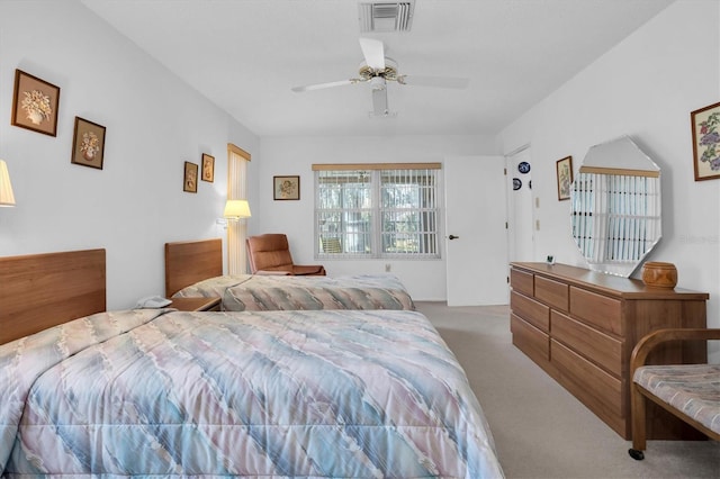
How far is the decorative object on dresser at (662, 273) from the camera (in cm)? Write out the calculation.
Opposite edges: (641, 275), (678, 275)
Physical size ≈ 20.8 cm
Apparent size = 678 − 641 = 37 px
Focal length ≈ 370 px
Depth = focal length × physical size / apparent size = 370 × 20.8 / 37 = 208.0 cm
